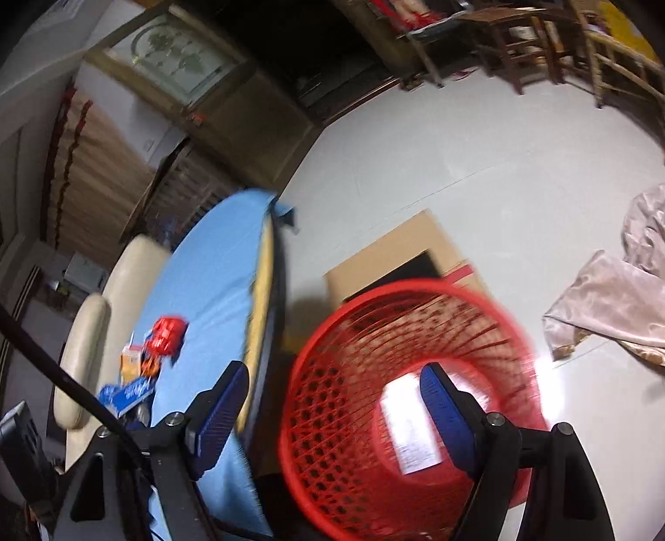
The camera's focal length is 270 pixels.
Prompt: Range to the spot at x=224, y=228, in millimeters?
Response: 503

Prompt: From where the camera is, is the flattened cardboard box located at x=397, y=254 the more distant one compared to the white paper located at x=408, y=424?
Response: Yes

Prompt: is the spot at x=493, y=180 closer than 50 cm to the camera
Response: No

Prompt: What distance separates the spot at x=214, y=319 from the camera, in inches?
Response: 12.9

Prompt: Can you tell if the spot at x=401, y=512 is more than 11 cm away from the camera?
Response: Yes

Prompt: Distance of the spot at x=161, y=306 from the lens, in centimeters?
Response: 57.7

